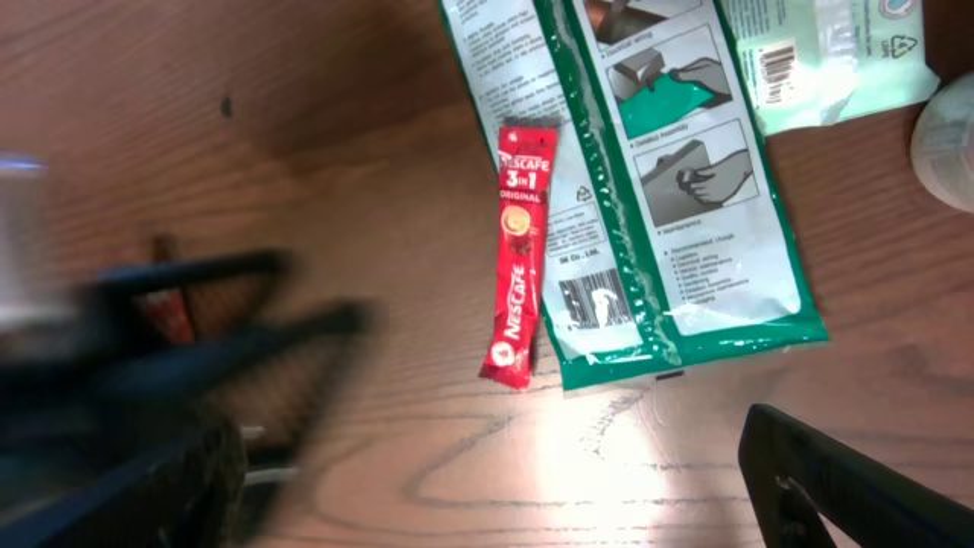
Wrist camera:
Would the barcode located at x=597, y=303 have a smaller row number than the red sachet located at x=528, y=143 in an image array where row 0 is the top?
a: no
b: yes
a
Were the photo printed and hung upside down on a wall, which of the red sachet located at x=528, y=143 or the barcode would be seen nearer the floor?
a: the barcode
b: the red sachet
b
